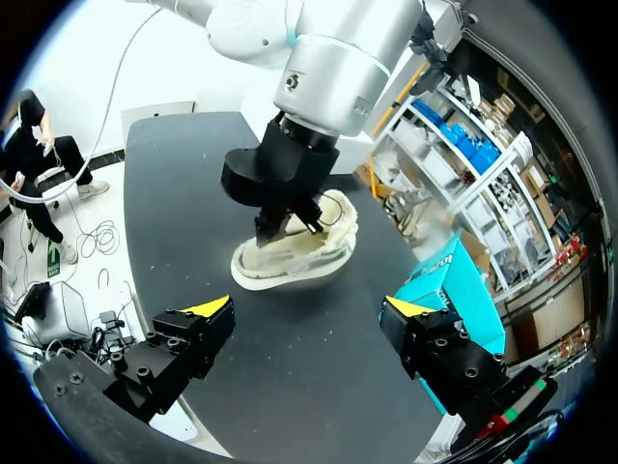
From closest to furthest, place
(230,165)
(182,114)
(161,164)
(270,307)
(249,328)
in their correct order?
(230,165)
(249,328)
(270,307)
(161,164)
(182,114)

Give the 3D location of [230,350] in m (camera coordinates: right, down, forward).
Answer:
(-0.117, 0.177, 0.245)

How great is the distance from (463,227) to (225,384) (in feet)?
7.528

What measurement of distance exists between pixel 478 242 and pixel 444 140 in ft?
3.515

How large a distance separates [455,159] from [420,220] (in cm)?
92.7

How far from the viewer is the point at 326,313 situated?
0.352m

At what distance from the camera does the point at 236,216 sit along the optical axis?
38.5 centimetres

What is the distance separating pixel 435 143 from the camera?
1.804 meters

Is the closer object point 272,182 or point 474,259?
point 272,182

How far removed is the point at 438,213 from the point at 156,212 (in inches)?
83.62

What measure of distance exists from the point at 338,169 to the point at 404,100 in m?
1.987

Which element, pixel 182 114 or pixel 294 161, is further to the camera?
pixel 182 114

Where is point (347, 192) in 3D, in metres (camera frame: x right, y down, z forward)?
(0.112, -0.112, 0.608)

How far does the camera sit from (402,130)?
1.955 metres

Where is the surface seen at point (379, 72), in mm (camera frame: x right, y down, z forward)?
(59, -135, 130)

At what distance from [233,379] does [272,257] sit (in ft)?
0.676

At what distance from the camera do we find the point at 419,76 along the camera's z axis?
4.466 feet

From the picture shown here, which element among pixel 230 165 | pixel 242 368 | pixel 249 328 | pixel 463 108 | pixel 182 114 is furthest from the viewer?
pixel 463 108

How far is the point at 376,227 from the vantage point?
22.60 inches

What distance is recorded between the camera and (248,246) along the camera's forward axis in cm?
32.0

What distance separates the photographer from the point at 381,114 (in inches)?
78.85

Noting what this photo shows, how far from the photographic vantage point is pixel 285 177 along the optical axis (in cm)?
18.7

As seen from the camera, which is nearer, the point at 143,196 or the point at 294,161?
the point at 294,161
